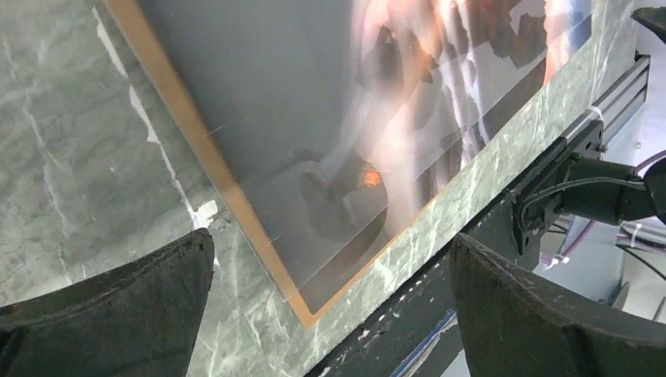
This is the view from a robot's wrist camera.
Seen from the camera, the spot at pixel (144, 272) lies at a depth of 4 inches.
Along the camera's viewing axis, the spot at pixel (367, 291) is 11 inches out.
Along the camera's viewing axis, the spot at pixel (112, 80) is 6 inches out.
In this image, the depth of the spot at pixel (646, 151) is roughly 25 inches.
distance from the spot at pixel (144, 272) to the spot at pixel (367, 291) is roughly 8 inches
The estimated distance from the spot at pixel (73, 193) to the spot at pixel (646, 151) is 30 inches.
Between the spot at pixel (0, 99) and the spot at pixel (662, 284), the one that comes first in depth is the spot at pixel (0, 99).
The z-distance from the camera to the spot at pixel (73, 193) is 6 inches.
